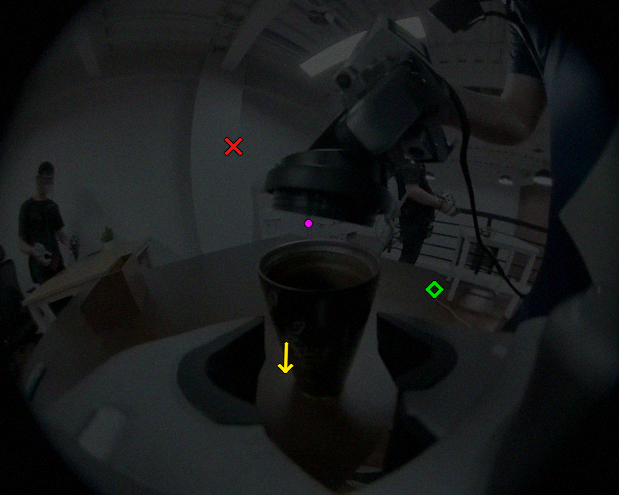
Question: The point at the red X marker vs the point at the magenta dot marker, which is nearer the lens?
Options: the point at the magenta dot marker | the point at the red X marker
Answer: the point at the red X marker

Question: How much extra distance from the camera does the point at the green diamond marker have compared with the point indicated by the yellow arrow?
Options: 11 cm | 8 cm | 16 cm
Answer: 16 cm

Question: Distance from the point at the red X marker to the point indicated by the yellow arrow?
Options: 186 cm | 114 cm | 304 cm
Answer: 186 cm

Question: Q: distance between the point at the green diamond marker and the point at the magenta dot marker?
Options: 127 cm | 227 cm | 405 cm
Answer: 227 cm

